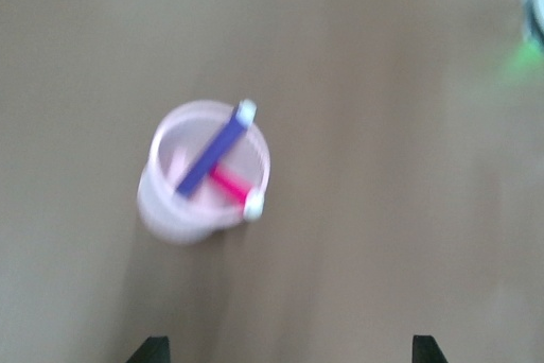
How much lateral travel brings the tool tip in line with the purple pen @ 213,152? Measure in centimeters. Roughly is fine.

7 cm to the left

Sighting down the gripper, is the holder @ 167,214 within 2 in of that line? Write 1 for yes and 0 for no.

0

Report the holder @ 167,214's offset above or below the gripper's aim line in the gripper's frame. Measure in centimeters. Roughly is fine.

3 cm up

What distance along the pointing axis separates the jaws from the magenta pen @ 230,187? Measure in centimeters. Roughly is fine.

around 18 cm

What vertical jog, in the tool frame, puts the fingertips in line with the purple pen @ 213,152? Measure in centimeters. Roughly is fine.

8 cm up

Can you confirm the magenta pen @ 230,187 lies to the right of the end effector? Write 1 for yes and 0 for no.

0

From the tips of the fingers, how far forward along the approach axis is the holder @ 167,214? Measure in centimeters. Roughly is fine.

around 15 cm

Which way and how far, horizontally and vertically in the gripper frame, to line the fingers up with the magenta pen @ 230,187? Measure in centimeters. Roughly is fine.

6 cm to the left, 5 cm up

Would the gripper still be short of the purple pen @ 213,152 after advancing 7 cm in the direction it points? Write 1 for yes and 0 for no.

1

